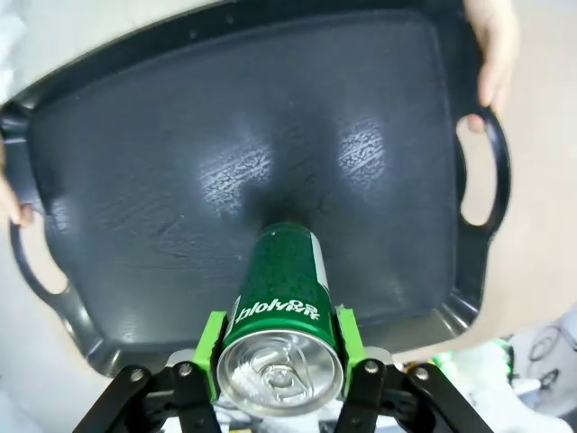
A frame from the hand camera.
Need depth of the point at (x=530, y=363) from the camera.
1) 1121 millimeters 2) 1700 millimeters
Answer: 2)
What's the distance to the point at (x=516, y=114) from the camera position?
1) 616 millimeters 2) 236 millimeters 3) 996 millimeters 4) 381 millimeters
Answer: 4)
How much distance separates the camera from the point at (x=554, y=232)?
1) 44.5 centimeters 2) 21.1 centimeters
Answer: 1)
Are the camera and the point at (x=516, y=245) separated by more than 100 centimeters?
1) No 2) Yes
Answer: 1)
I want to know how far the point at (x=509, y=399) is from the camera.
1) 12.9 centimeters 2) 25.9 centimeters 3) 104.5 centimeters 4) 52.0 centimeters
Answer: 4)
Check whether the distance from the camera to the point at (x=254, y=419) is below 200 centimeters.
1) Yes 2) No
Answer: 1)
